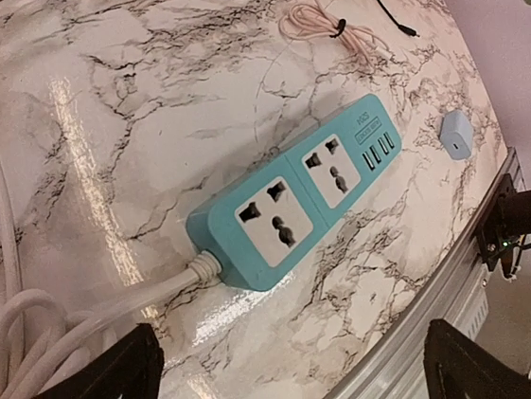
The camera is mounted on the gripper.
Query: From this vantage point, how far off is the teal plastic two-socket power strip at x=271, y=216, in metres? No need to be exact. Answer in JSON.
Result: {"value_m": 0.15}
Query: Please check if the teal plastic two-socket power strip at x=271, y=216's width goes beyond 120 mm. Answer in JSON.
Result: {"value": false}
